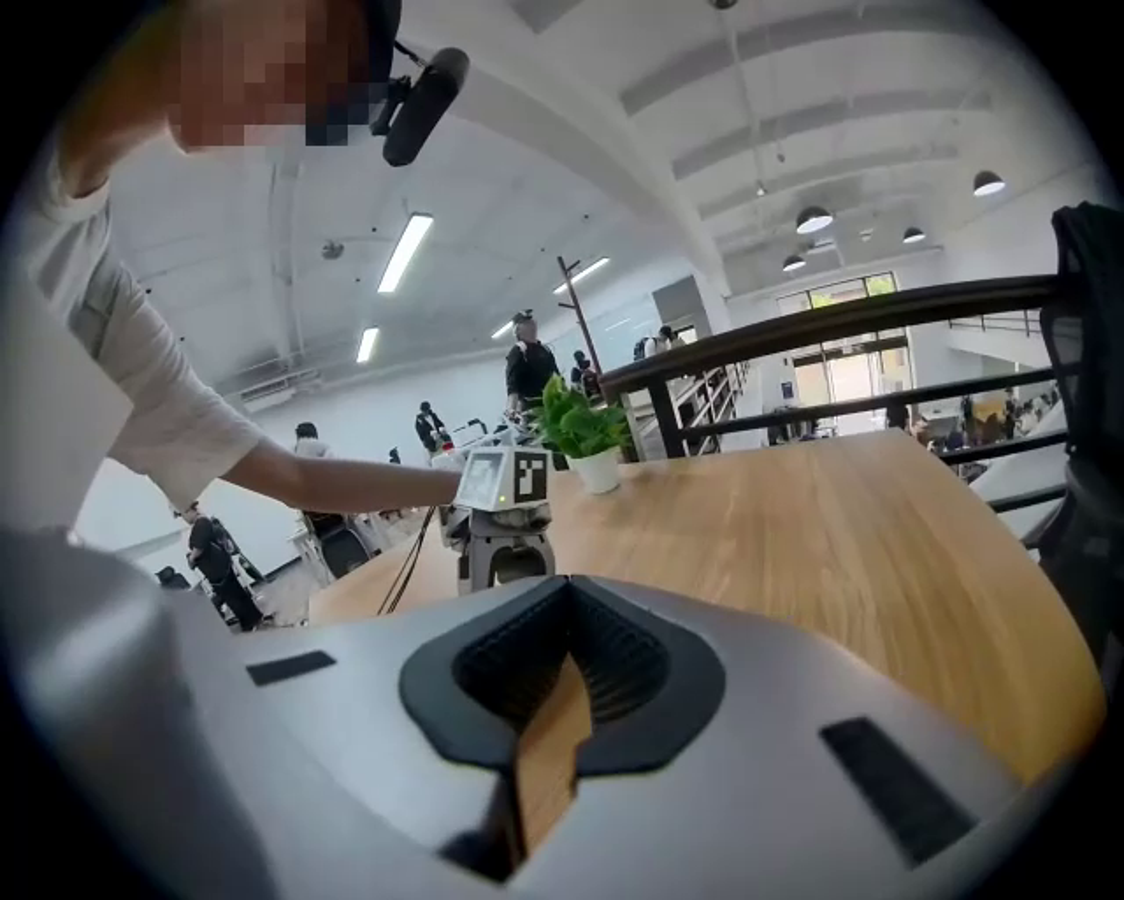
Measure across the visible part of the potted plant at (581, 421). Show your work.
True span ≈ 24.6 cm
Opposite edges: (550, 384), (617, 465)
Apparent span = √((617 - 550)² + (465 - 384)²) = 105 px
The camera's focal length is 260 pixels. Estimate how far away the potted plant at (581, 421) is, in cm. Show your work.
Depth = focal length · true span / apparent span = 260 · 24.6 / 105 = 60.9 cm
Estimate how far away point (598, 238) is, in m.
4.517
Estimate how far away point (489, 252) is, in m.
3.909
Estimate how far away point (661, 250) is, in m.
4.452
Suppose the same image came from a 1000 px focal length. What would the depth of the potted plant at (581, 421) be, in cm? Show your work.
Depth = focal length · true span / apparent span = 1000 · 24.6 / 105 = 234.3 cm
